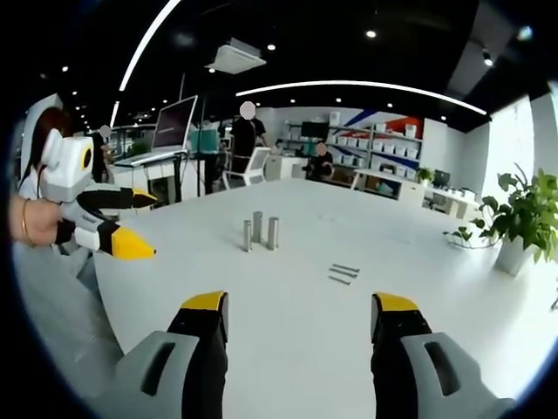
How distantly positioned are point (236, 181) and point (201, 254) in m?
2.173

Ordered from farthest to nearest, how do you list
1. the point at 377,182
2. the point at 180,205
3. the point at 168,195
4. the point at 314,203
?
the point at 377,182 → the point at 168,195 → the point at 314,203 → the point at 180,205

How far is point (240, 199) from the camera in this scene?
0.667 meters

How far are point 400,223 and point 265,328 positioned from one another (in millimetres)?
596

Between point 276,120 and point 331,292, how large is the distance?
249.25 inches

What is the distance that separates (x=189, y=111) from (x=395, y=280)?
0.882 metres

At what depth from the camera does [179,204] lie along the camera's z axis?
1.817 feet

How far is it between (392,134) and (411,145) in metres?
0.592

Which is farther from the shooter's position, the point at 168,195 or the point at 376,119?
the point at 376,119

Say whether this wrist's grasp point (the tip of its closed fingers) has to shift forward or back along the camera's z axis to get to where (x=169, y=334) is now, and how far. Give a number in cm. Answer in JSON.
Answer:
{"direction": "back", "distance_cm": 7.3}

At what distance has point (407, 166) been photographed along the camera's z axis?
13.648ft

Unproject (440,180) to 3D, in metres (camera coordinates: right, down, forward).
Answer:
(2.871, -0.624, 2.620)

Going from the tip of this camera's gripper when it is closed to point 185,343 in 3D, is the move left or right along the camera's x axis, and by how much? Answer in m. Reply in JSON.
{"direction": "left", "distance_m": 0.045}

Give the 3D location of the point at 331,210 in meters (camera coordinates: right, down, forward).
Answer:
(0.147, -0.008, 0.643)

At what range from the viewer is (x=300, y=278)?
0.954 ft

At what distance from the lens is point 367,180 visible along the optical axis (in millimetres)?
4507

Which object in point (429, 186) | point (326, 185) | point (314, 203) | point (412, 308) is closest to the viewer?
point (412, 308)

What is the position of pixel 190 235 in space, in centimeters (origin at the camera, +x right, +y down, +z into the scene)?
(-22.8, 5.1, 37.8)

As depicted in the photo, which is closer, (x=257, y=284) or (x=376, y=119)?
(x=257, y=284)

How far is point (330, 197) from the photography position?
82.3 cm

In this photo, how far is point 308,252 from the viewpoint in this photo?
369 millimetres

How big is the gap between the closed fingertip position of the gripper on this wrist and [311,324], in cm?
11.2

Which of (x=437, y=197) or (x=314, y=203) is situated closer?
(x=314, y=203)

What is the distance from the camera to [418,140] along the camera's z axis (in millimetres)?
3848

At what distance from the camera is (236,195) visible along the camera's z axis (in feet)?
2.330

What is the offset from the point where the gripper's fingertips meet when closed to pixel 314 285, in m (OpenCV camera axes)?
(0.035, 0.053, 0.152)

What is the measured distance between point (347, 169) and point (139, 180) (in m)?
4.875
